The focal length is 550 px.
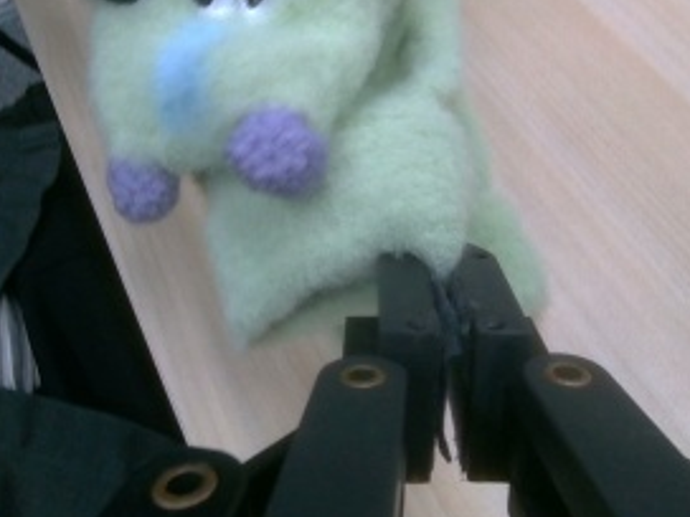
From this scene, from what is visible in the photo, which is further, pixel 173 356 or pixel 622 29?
pixel 622 29

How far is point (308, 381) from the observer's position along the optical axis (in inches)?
6.14

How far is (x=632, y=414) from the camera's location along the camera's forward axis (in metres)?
0.059

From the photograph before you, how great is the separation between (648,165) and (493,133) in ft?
0.162

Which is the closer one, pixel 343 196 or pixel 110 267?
pixel 343 196

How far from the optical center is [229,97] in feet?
0.377

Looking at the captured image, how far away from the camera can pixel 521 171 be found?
0.566 feet

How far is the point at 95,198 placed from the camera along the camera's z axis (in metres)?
0.191

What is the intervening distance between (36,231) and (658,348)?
0.903ft

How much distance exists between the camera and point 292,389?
0.511 feet

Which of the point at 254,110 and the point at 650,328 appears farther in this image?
the point at 650,328

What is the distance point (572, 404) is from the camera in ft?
0.201

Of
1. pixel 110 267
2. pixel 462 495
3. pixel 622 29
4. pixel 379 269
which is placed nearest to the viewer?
pixel 379 269

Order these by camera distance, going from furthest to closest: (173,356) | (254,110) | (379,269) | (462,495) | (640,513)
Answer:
(173,356), (462,495), (254,110), (379,269), (640,513)

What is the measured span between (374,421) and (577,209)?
0.422 feet

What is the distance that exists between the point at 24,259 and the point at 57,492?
0.112 meters

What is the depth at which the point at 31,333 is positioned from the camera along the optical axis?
10.43 inches

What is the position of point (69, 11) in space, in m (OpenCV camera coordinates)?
(-0.112, -0.102, 0.230)

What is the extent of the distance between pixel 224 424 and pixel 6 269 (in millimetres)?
179

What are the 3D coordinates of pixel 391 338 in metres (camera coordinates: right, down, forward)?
(0.006, 0.011, 0.075)

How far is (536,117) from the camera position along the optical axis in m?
0.180

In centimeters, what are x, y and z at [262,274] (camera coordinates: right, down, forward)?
(-1.5, 0.3, 10.0)
